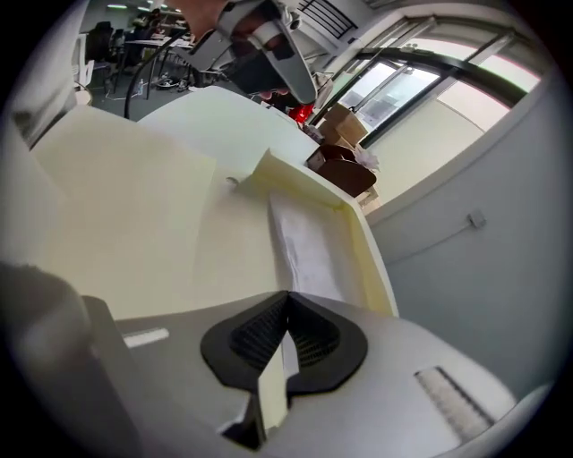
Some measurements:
Query: how much further is the spot at (297, 107) than the spot at (181, 268) from the cam
(Unit: cm) Answer in a sentence.
Result: It's 206.6 centimeters farther away.
Query: From where this photo was taken, how far away is the spot at (379, 190) (cm)? Answer in a sentence.
Result: The camera is 115.6 centimeters from the spot at (379, 190).
Query: If I'm looking through this camera, how far away is the spot at (192, 255) (cm)? Tell me briefly.
Result: 10.8 centimeters, roughly.
